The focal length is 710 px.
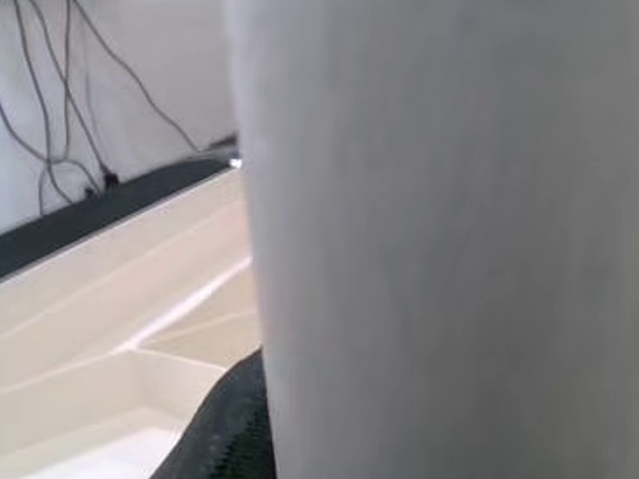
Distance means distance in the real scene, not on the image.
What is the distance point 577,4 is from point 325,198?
22mm

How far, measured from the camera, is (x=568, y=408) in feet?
0.168

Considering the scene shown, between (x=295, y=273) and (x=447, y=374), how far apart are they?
0.047 feet

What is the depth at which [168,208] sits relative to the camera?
461 mm

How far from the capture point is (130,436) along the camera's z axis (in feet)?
0.976

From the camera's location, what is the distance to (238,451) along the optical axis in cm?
6.7

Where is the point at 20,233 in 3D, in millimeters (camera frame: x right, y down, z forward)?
(-200, -3, 497)

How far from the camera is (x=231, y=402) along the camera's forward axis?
0.074m

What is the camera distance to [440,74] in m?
0.050

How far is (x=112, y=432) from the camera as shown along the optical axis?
0.300 metres

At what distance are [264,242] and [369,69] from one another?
1.6 centimetres

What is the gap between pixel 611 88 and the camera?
0.050 m

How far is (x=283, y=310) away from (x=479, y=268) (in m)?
0.016

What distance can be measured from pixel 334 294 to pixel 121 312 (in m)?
0.355

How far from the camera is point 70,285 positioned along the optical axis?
0.385 meters

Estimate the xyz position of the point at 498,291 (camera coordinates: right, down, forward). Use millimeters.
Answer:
(13, 4, 51)

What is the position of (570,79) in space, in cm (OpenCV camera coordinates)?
(1.8, -1.1, 5.0)
